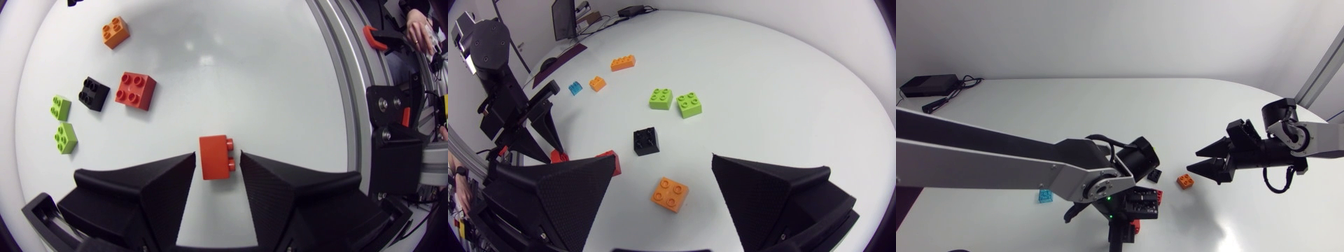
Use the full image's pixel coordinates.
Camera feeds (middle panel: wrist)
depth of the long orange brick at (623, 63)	387 millimetres
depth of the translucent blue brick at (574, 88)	372 millimetres
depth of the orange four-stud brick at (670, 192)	160 millimetres
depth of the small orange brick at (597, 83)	349 millimetres
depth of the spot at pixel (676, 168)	198 millimetres
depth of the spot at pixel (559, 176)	49 millimetres
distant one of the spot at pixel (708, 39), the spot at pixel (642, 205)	the spot at pixel (708, 39)
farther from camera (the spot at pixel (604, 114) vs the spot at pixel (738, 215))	the spot at pixel (604, 114)
